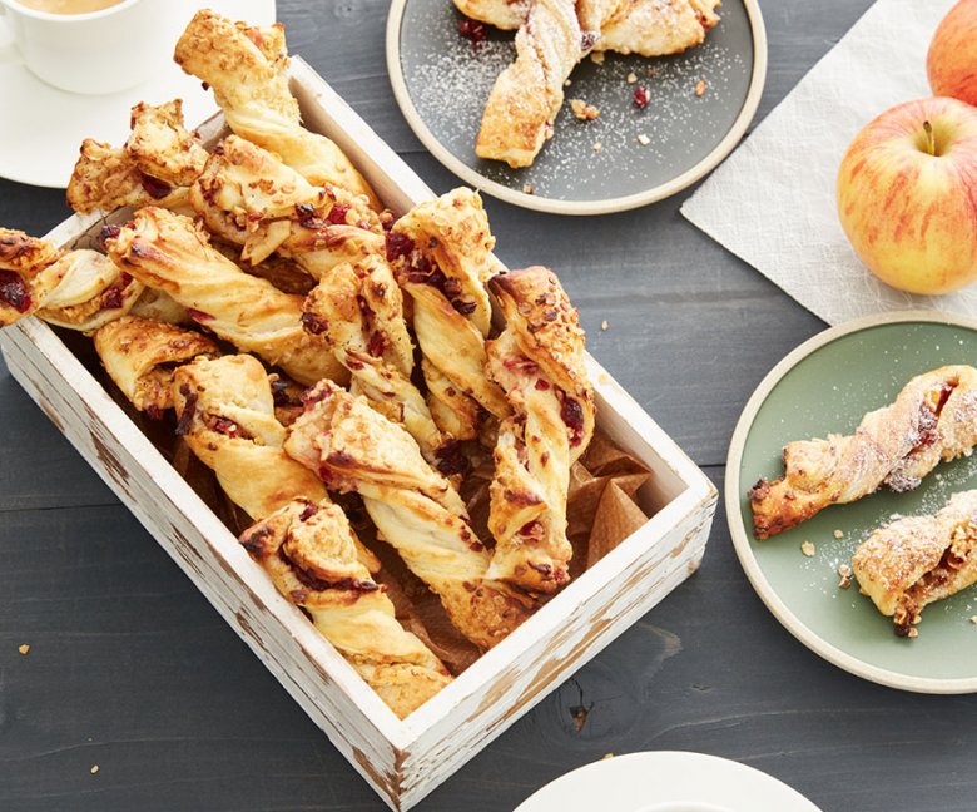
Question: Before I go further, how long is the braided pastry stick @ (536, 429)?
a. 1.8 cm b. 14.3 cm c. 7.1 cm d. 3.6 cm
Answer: b

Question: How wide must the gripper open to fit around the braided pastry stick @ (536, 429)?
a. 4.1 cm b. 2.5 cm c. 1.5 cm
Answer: a

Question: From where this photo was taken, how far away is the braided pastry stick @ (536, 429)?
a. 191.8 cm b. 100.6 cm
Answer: b

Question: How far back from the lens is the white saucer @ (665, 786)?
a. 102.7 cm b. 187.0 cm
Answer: a

